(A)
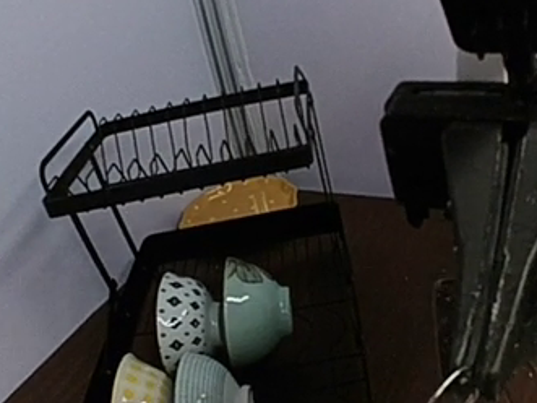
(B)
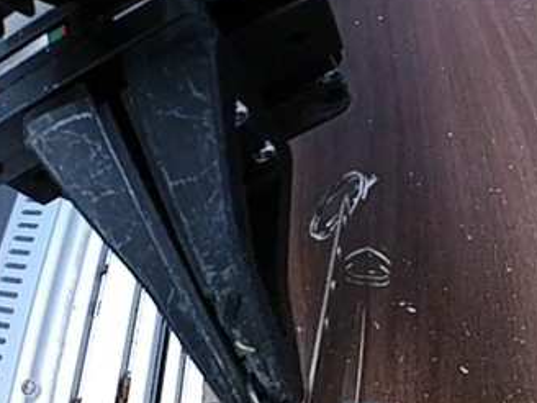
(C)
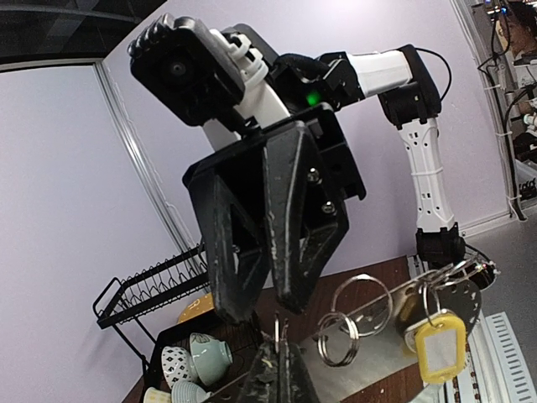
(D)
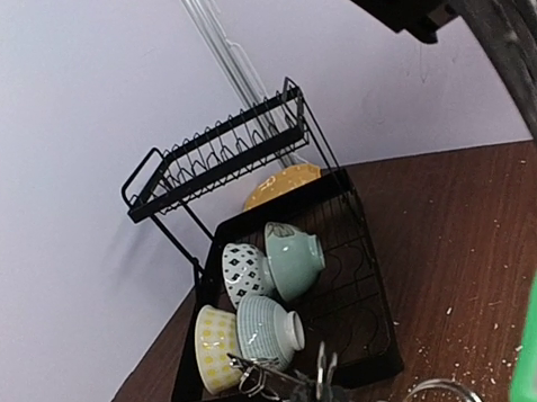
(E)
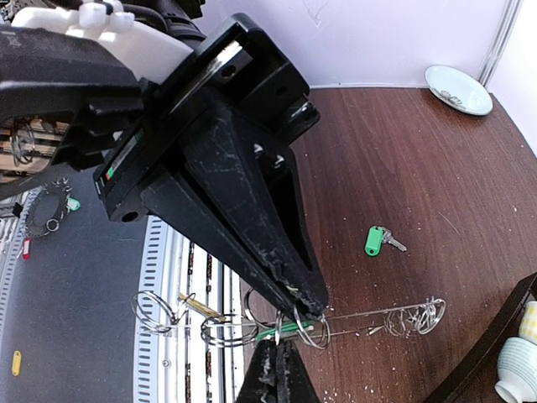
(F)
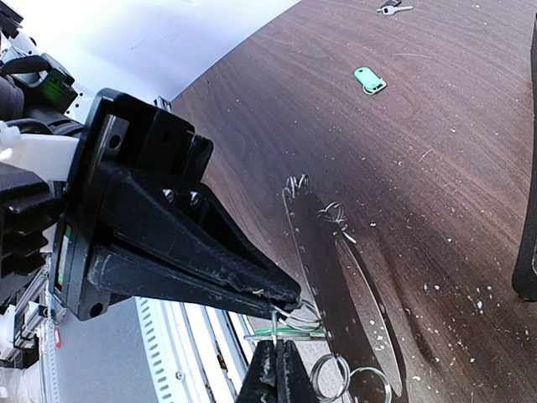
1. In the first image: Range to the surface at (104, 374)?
554 millimetres.
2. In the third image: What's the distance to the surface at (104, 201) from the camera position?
736 millimetres.
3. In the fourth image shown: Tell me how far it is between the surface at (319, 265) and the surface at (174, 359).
315 millimetres.
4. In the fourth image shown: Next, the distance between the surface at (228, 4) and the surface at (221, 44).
101 millimetres.
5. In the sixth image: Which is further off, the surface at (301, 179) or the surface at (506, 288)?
The surface at (301, 179).
